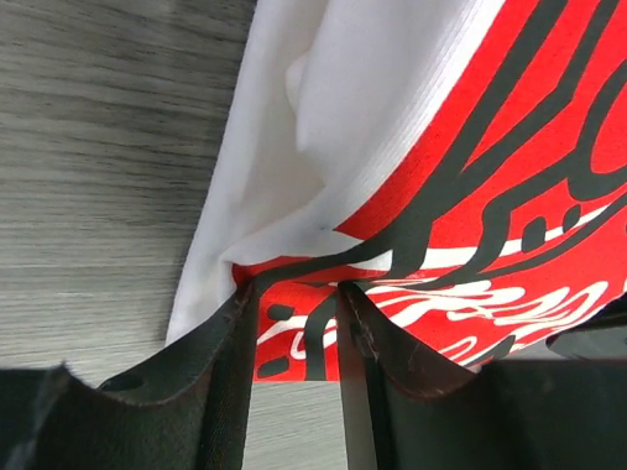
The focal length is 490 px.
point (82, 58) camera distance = 91 mm.
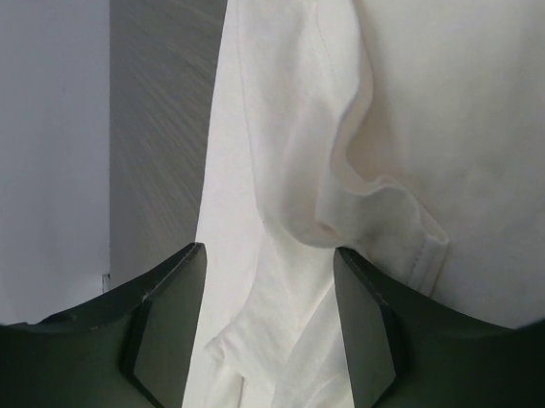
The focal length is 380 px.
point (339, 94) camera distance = 137 mm.
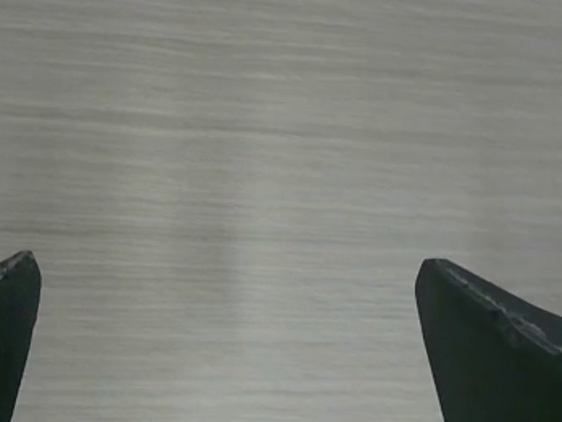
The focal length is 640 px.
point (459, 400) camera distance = 129 mm.
